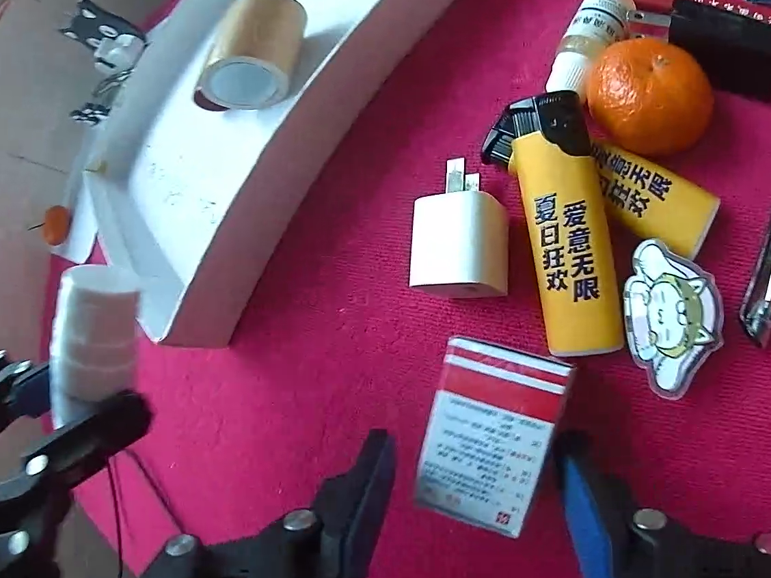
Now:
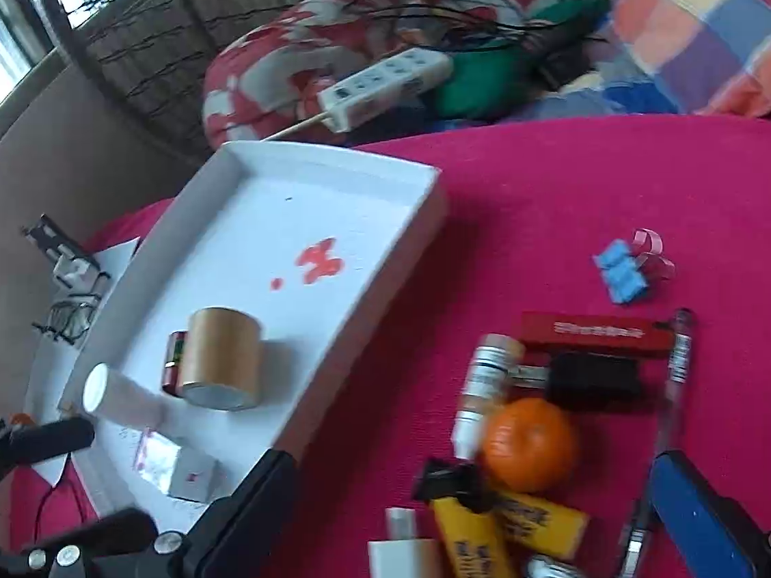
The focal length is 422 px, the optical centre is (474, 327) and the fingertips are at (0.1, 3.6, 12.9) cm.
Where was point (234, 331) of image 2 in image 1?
[275, 8]
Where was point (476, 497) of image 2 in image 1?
[573, 134]
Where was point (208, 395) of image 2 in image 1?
[235, 83]
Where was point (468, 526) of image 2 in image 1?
[559, 173]
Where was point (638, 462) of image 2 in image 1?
out of view
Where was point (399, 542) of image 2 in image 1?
[456, 194]
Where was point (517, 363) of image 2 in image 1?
[631, 17]
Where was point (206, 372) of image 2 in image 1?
[235, 44]
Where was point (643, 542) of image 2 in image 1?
out of view
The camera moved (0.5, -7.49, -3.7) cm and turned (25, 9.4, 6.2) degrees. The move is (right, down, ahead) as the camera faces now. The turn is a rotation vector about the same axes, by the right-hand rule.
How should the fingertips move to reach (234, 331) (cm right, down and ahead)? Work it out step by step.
Match in image 1: (275, 8)
Lens distortion: too large to triangulate
Depth by eye ≈ 21.4 cm
Right of the camera ≈ -13.8 cm
Down from the camera ≈ 0.2 cm
From the fingertips = (right, down, depth) - fingertips = (-13.8, 0.2, 21.4) - (0.1, 3.6, 12.9) = (-13.9, -3.4, 8.5) cm
Would closing now pinch that exact spot? no
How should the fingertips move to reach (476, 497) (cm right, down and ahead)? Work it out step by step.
Match in image 1: (573, 134)
Lens distortion: too large to triangulate
Depth by eye ≈ 16.4 cm
Right of the camera ≈ 0.1 cm
Down from the camera ≈ 7.0 cm
From the fingertips = (right, down, depth) - fingertips = (0.1, 7.0, 16.4) - (0.1, 3.6, 12.9) = (0.0, 3.4, 3.5) cm
Would closing now pinch that exact spot? no
